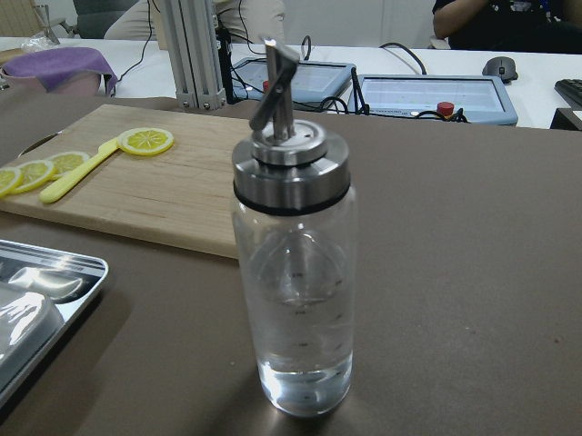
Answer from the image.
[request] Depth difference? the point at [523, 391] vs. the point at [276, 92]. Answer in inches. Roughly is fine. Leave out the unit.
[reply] 4
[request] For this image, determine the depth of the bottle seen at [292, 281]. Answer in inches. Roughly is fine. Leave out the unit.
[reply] 7
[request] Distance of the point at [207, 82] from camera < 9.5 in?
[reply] no
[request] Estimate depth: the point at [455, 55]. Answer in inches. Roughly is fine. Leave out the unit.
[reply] 43
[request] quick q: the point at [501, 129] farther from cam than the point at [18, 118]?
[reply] no
